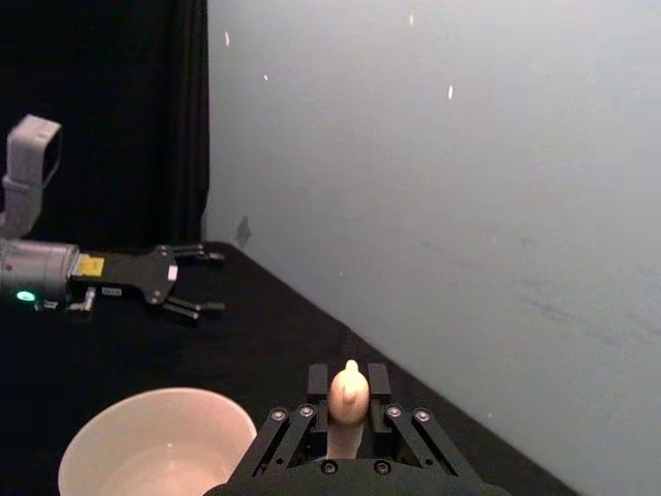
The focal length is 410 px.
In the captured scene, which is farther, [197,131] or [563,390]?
[197,131]

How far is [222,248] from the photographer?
921 mm

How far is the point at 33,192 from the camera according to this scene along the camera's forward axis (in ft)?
1.080

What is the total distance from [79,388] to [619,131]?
0.585 meters

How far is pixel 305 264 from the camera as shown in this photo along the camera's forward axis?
730 millimetres

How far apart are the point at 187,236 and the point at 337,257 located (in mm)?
543

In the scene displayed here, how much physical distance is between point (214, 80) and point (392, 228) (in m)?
0.639

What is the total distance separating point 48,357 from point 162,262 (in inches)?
7.84

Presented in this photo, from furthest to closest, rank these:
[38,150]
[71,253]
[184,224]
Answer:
[184,224]
[71,253]
[38,150]

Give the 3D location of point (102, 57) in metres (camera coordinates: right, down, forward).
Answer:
(-0.485, -0.410, 0.865)

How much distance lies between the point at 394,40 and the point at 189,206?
684 millimetres

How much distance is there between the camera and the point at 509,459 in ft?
1.358

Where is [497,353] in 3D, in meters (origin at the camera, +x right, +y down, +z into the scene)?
(0.189, 0.118, 0.453)

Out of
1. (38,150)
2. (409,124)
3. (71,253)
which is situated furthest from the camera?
(409,124)

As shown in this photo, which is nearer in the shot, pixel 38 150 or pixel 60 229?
pixel 38 150

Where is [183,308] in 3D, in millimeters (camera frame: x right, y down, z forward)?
(-145, 60, 404)

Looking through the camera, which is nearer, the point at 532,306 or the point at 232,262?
the point at 532,306

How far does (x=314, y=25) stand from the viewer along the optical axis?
64.2 centimetres

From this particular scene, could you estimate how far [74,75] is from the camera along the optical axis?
84.5 centimetres

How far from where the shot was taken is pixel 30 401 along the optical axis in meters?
0.411

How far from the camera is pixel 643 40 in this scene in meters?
0.324

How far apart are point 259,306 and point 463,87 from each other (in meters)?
0.443

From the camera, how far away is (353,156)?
1.984 ft
